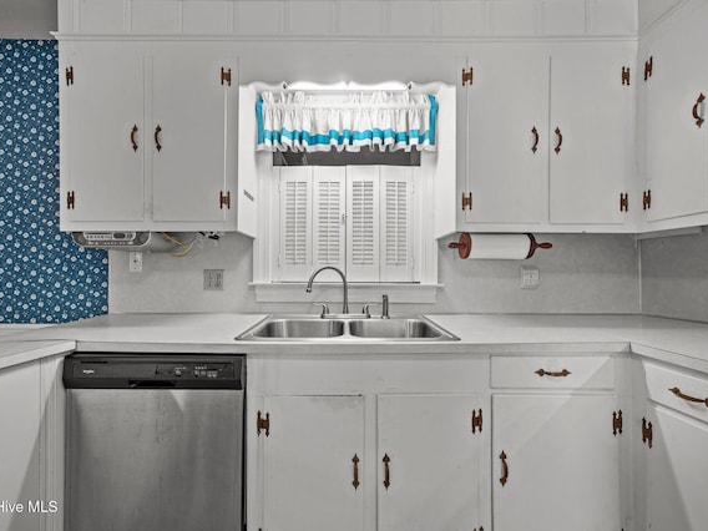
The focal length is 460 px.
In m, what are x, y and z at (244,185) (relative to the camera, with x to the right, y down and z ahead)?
(-0.53, -0.39, 2.25)

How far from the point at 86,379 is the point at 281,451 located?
0.77 m

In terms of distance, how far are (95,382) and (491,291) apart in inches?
76.8

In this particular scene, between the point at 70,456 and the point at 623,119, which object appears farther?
the point at 623,119

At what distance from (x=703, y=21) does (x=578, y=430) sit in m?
1.63

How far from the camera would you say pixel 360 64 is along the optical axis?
216cm

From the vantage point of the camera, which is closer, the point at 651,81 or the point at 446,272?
the point at 651,81

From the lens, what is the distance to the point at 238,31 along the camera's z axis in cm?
215

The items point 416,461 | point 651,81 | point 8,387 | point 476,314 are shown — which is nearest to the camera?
point 8,387

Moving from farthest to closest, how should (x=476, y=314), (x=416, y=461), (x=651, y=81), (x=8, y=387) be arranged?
(x=476, y=314)
(x=651, y=81)
(x=416, y=461)
(x=8, y=387)

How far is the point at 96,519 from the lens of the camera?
66.1 inches

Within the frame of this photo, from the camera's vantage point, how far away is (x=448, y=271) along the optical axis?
2.57 meters

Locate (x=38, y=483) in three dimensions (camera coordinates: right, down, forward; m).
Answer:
(-1.10, 0.76, 1.59)

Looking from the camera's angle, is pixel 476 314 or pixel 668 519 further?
pixel 476 314

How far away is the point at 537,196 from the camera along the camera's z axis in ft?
7.22

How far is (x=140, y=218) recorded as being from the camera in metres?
2.15

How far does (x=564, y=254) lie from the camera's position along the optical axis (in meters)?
2.57

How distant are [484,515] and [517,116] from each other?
1707mm

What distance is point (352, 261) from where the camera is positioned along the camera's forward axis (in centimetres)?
258

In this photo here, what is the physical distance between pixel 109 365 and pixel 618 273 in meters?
2.54

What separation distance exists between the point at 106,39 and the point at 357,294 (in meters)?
1.73

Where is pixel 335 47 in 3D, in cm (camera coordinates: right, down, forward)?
(-9, -101, 216)

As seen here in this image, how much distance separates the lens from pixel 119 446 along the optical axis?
5.52ft
